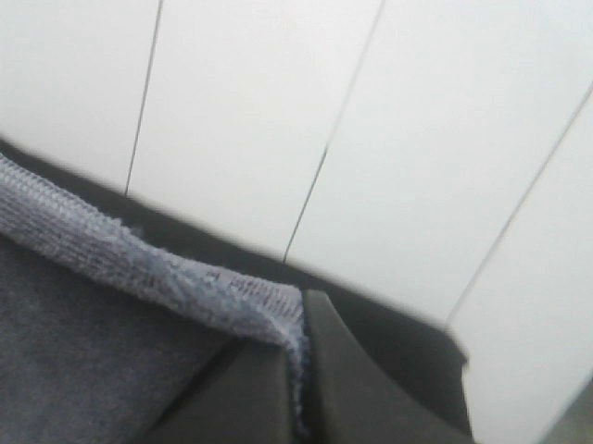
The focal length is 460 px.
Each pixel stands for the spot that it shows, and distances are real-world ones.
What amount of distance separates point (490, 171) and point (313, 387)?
0.46 meters

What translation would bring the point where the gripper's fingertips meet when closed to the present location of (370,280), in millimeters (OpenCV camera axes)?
(92, 63, 462)

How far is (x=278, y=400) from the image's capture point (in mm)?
70

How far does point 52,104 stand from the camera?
24.19 inches

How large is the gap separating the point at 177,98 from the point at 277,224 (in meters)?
0.20

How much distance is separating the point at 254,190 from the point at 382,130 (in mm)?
177

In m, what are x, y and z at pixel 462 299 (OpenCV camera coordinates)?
(0.200, 0.113, 0.560)

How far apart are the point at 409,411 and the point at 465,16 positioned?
0.44m

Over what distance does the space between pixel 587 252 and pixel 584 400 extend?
0.21 meters

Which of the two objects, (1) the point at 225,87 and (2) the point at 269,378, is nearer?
(2) the point at 269,378

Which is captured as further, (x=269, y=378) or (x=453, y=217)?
(x=453, y=217)

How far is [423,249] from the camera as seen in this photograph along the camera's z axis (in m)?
0.54

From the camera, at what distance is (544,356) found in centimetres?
56.5

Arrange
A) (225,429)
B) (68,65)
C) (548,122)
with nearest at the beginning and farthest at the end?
(225,429) → (548,122) → (68,65)

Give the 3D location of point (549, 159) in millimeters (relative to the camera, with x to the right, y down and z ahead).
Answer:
(252, -46, 465)

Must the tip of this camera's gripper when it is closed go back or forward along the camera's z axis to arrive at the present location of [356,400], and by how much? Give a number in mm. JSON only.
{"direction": "back", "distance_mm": 50}

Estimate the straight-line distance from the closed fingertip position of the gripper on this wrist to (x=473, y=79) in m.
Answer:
0.40

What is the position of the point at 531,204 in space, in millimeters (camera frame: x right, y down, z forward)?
(247, -1, 492)

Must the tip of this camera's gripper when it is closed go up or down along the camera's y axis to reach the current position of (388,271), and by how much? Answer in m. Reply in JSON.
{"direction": "down", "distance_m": 0.050}

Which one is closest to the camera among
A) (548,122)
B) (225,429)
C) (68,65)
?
(225,429)

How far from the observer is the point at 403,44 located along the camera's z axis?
1.502 feet

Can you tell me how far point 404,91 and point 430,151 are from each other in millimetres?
70

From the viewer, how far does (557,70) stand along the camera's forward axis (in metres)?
0.43

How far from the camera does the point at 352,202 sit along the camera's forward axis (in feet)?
1.79

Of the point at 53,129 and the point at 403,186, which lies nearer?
the point at 403,186

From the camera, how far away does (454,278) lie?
0.55 m

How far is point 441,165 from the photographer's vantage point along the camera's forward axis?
496mm
